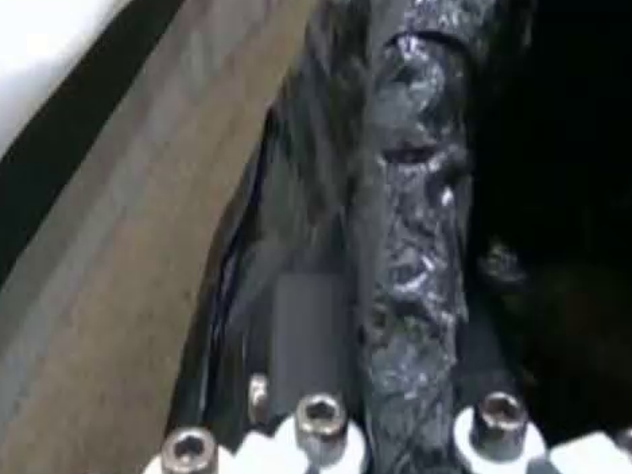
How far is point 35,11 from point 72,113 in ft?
0.463

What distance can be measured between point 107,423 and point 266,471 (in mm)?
479

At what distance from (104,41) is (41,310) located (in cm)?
23.2

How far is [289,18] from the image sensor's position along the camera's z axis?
740mm

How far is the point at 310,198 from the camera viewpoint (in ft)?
0.436

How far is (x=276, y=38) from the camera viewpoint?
724mm

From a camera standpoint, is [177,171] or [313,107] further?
[177,171]

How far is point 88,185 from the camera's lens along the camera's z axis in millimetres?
557

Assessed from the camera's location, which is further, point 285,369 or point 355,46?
point 355,46

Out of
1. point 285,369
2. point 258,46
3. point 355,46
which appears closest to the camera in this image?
point 285,369

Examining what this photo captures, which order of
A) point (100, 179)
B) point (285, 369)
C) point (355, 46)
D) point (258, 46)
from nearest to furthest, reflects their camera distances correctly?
1. point (285, 369)
2. point (355, 46)
3. point (100, 179)
4. point (258, 46)

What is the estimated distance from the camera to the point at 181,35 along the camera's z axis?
0.615 meters

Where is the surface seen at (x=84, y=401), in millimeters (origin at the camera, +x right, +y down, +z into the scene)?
(-190, 102, 534)

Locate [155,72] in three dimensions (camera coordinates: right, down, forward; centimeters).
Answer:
(-14.6, -11.3, 60.0)

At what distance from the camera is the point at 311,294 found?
11.2 cm

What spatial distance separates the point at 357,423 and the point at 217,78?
623 mm

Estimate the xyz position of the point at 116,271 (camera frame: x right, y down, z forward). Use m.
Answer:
(-0.180, 0.023, 0.589)

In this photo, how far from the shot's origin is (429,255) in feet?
0.329

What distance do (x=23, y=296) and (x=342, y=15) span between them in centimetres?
45.3

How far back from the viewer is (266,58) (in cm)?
71.1

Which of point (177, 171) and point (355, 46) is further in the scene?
point (177, 171)

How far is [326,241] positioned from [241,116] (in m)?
0.565

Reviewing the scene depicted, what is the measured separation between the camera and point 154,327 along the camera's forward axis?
56.7cm
